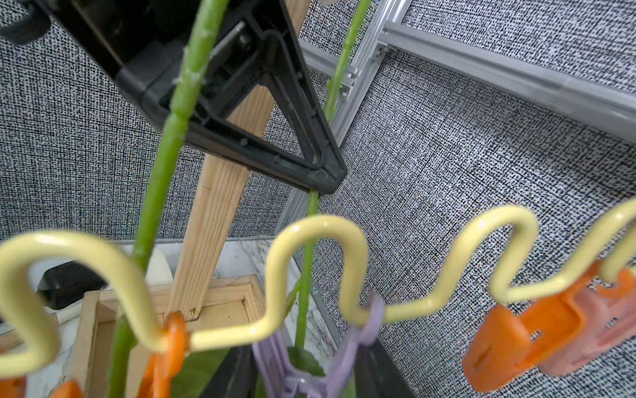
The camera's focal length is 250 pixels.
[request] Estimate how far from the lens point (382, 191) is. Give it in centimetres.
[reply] 47.6 centimetres or so.
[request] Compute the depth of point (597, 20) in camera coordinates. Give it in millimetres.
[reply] Depth: 285 millimetres.
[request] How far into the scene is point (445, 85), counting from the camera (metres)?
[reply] Depth: 0.404 metres.
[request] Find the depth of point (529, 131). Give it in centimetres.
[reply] About 32.3 centimetres from the camera.
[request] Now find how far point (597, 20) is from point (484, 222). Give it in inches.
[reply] Somewhere around 14.8 inches.
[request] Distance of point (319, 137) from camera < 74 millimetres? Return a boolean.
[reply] False
